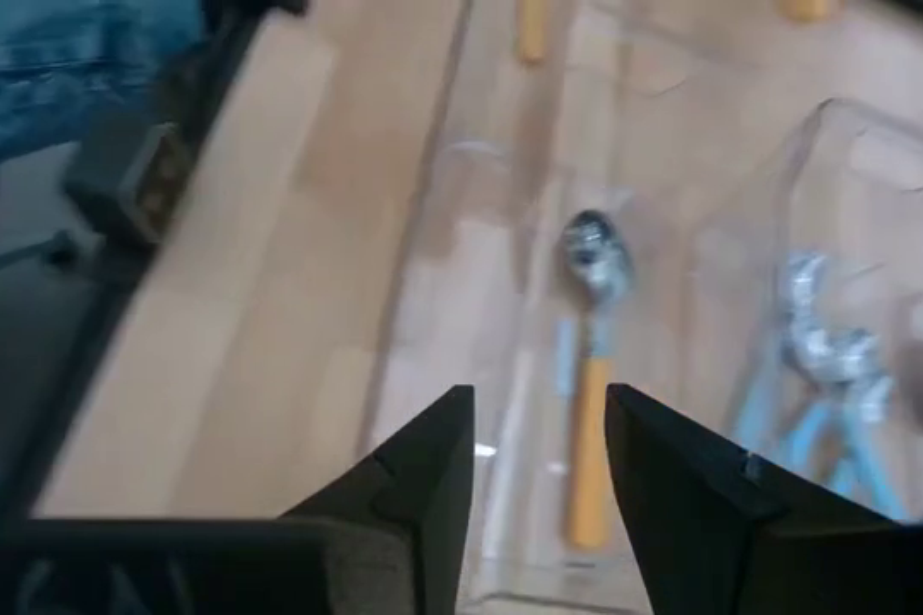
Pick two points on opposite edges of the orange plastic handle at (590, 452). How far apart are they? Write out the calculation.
Real size ≈ 9.7 cm
Opposite edges: (587, 549), (593, 358)
Size in pixels = √((593 − 587)² + (549 − 358)²) = 191 px
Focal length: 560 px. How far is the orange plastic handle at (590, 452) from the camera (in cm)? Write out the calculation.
Distance = focal length × real size / size in pixels = 560 × 9.7 / 191 = 28.4 cm
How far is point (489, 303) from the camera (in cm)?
30.1
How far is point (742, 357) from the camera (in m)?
0.337
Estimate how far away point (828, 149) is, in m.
0.421
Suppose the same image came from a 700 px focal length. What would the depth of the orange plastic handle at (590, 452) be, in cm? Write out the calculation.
Distance = focal length × real size / size in pixels = 700 × 9.7 / 191 = 35.5 cm
